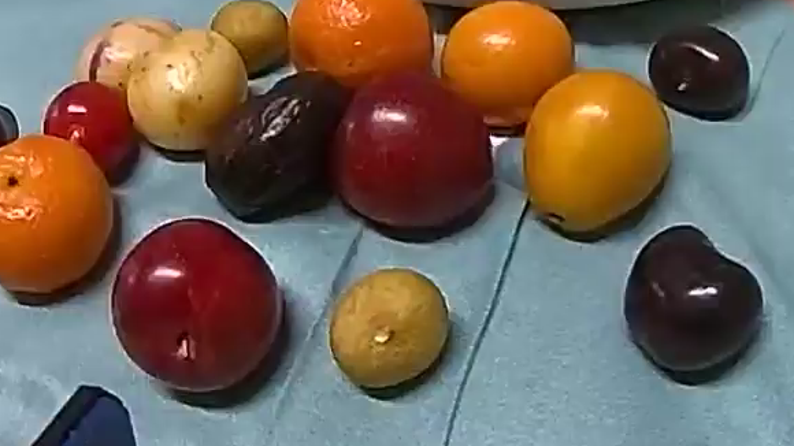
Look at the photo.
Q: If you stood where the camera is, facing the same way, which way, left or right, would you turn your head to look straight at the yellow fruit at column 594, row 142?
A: Right.
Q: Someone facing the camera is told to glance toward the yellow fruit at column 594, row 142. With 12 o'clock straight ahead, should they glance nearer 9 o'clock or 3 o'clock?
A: 9 o'clock.
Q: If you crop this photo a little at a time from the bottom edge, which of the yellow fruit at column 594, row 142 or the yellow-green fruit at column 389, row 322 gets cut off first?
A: The yellow-green fruit.
